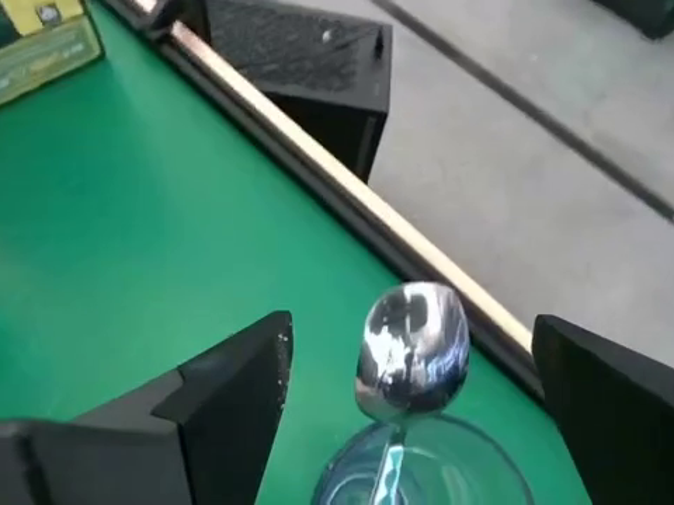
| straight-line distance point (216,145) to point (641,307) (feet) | 5 |
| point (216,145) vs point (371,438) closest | point (371,438) |
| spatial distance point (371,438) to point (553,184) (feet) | 5 |
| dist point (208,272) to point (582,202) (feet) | 5 |
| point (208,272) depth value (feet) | 1 |
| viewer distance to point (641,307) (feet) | 4 |
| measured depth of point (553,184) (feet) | 5 |
